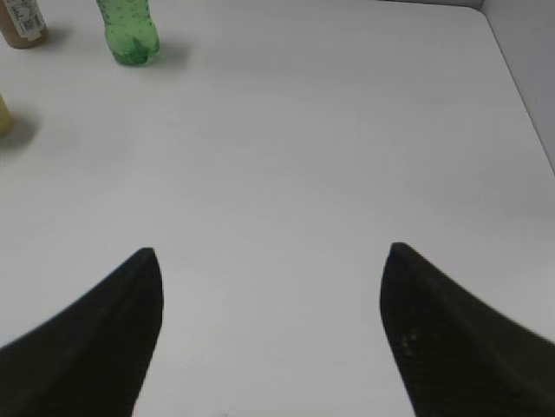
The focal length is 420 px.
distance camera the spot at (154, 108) 47.2 centimetres.
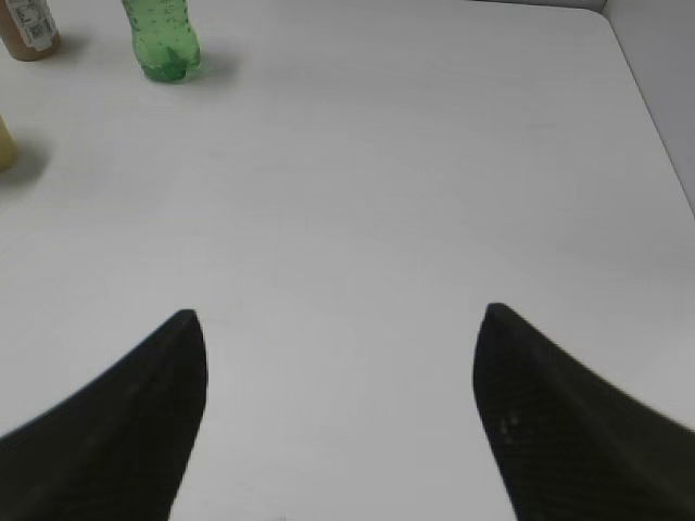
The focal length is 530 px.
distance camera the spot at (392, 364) 35.2 centimetres.
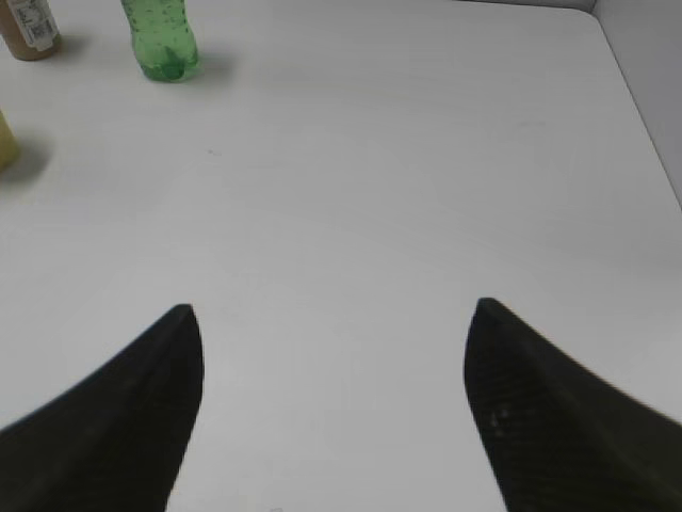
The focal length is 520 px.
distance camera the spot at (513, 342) 9.8 centimetres.
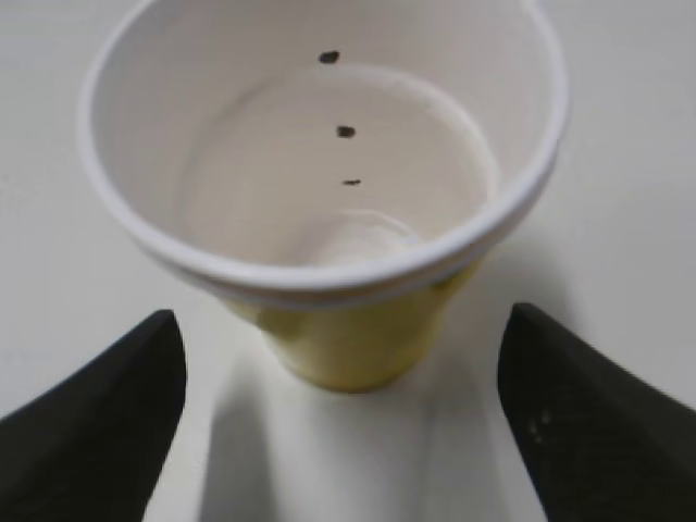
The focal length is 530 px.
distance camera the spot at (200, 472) 12.9 centimetres.
